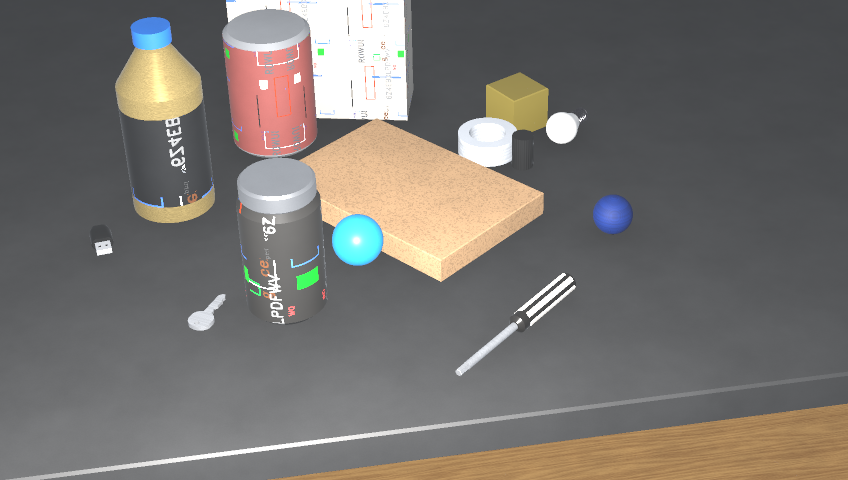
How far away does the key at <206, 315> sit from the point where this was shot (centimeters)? 107.5
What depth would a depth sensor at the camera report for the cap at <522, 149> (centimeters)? 122.8
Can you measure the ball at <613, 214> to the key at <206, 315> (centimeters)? 32.3
